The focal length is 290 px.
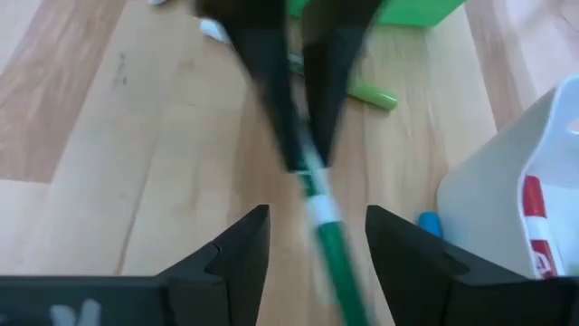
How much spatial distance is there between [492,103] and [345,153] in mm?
124

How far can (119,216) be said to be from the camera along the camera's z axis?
13.8 centimetres

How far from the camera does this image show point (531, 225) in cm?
15.0

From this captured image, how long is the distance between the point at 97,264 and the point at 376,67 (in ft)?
0.655

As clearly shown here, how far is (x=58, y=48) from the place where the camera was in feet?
0.559

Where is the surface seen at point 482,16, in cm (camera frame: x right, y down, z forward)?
(16.5, -12.7, 24.9)

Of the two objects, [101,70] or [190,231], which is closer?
[190,231]

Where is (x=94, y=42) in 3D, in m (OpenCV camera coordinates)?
(-0.119, -0.074, 0.176)

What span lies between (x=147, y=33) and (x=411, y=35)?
0.621ft

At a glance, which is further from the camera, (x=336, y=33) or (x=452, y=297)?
(x=336, y=33)

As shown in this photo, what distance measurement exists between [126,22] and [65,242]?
0.453 feet

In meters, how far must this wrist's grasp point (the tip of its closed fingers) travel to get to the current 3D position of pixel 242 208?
0.053

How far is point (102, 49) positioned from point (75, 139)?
0.062 metres

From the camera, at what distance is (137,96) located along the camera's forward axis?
6.53 inches

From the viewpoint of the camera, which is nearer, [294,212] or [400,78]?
[294,212]

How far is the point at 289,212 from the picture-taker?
15.2cm

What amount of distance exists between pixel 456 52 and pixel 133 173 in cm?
23.9

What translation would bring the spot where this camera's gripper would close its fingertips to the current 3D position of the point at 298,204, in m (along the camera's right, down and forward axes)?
(-0.006, 0.003, 0.046)

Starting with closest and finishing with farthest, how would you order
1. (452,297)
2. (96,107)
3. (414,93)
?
1. (452,297)
2. (96,107)
3. (414,93)

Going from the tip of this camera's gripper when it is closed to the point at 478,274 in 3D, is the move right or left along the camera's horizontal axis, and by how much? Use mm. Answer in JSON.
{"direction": "right", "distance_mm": 27}

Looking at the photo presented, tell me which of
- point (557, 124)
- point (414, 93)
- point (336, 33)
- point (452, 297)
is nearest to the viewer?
point (452, 297)

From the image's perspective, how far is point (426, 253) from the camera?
68 millimetres

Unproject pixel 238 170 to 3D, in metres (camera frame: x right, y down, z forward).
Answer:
(-0.028, 0.003, 0.157)

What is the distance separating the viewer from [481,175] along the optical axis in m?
0.138

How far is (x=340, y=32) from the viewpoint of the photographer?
0.098 meters

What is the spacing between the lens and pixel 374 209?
0.331 feet

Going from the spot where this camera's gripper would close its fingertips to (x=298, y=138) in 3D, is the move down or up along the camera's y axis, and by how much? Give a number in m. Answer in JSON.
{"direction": "up", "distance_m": 0.028}
